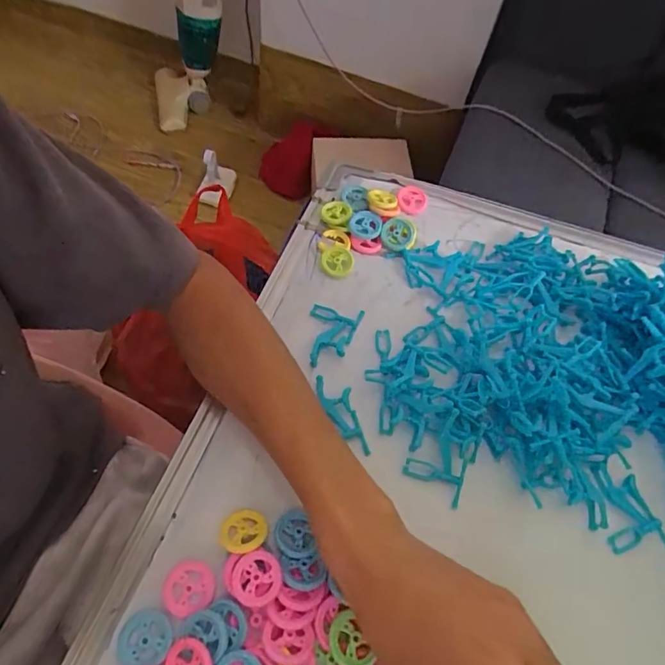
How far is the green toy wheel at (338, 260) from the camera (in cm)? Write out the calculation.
Edge pixels: (319, 262), (353, 262)
Actual size ≈ 3.0 cm
Apparent size = 353 − 319 = 34 px
Focal length ≈ 480 px
Depth = focal length × actual size ÷ apparent size = 480 × 3.0 ÷ 34 = 42.4 cm
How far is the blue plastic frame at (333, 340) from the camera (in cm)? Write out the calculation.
Edge pixels: (315, 304), (315, 367)
Actual size ≈ 5.1 cm
Apparent size = 367 − 304 = 63 px
Depth = focal length × actual size ÷ apparent size = 480 × 5.1 ÷ 63 = 38.9 cm
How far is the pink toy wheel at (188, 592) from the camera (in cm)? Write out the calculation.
Edge pixels: (187, 560), (187, 616)
Actual size ≈ 3.3 cm
Apparent size = 616 − 560 = 56 px
Depth = focal length × actual size ÷ apparent size = 480 × 3.3 ÷ 56 = 28.3 cm
